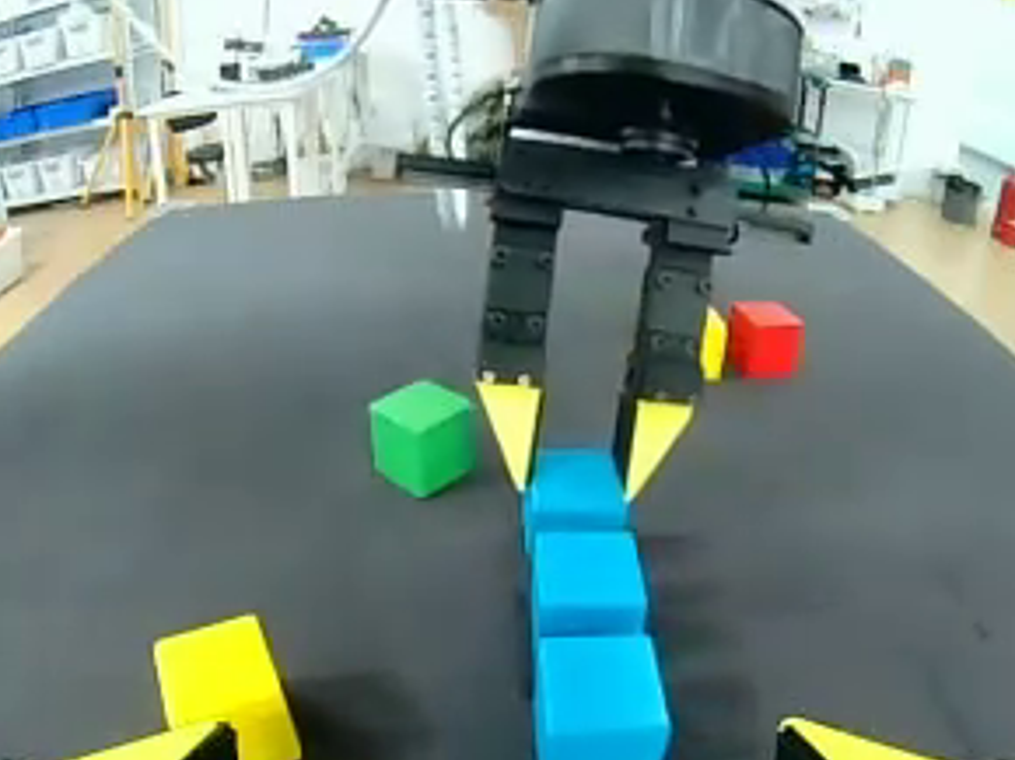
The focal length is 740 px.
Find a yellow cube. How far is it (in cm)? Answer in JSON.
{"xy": [218, 674], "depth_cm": 16.7}
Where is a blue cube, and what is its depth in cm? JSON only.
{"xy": [600, 705], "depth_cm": 16.9}
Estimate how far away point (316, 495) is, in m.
0.280
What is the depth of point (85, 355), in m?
0.376
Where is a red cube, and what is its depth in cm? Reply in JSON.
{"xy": [764, 330], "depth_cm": 36.0}
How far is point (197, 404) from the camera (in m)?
0.332
